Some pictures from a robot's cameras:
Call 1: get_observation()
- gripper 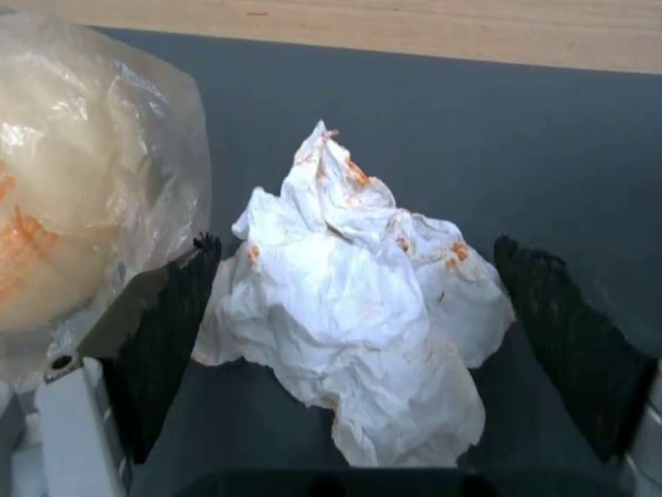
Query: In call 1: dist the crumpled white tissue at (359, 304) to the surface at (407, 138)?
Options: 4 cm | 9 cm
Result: 9 cm
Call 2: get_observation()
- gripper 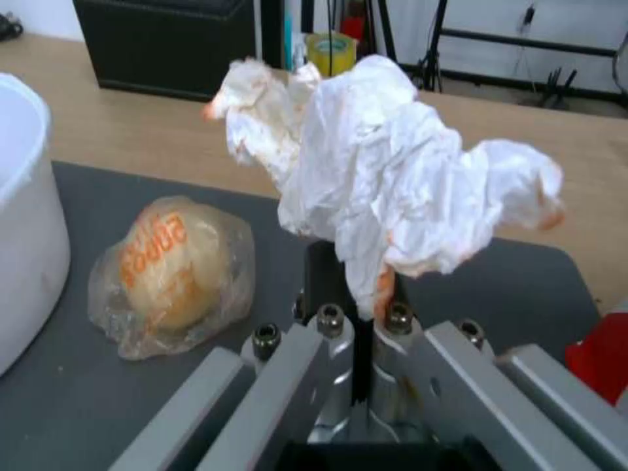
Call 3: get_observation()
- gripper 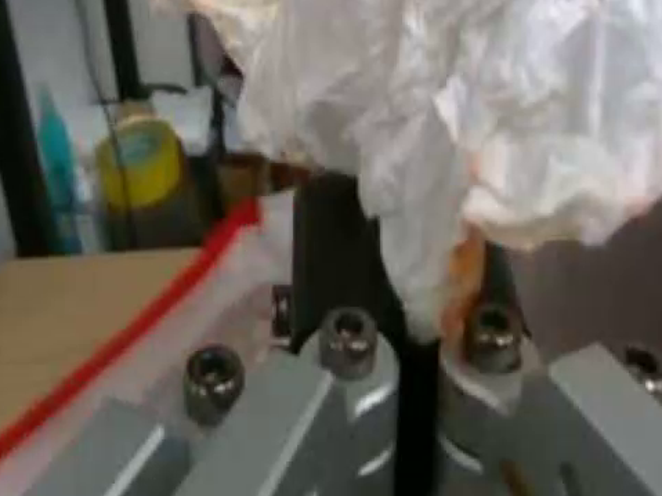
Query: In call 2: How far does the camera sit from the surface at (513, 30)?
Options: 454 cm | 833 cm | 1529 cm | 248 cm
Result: 248 cm
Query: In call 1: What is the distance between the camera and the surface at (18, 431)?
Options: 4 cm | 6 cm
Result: 6 cm
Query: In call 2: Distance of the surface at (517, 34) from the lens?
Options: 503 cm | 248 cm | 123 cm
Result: 248 cm
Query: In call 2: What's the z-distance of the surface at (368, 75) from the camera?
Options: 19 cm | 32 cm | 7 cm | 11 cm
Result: 11 cm
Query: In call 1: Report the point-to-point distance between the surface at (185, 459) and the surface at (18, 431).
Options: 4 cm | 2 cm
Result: 4 cm
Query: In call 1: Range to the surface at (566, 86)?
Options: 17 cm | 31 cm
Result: 17 cm
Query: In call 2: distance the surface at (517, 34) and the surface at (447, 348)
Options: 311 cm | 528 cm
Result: 311 cm
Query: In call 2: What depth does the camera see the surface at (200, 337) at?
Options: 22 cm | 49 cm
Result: 22 cm
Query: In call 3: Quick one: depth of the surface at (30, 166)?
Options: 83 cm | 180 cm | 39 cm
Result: 83 cm
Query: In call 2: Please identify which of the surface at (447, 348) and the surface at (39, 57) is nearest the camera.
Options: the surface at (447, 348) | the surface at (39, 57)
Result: the surface at (447, 348)
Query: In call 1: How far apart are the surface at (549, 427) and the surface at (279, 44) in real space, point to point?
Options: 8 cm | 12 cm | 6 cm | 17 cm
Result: 17 cm
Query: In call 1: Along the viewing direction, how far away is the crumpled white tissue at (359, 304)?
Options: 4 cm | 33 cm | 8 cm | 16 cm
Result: 8 cm
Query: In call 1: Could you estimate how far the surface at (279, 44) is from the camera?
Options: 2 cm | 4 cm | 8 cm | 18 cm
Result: 18 cm
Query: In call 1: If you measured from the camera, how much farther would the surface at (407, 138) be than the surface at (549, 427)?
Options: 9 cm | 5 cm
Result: 5 cm
